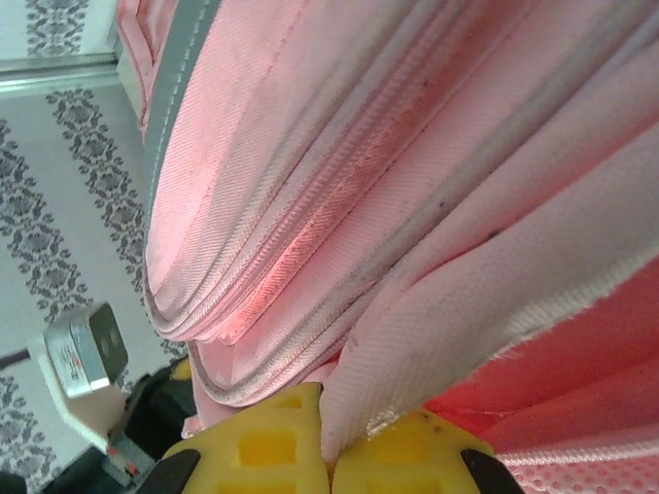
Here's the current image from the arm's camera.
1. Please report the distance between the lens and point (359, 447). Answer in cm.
~6.4 centimetres
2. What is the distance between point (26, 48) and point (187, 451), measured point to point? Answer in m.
~0.739 metres
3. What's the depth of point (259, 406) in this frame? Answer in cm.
~7.8 centimetres
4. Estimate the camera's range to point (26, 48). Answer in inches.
~22.8 inches
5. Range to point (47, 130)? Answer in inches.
~25.2 inches
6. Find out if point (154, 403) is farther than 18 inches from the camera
nope
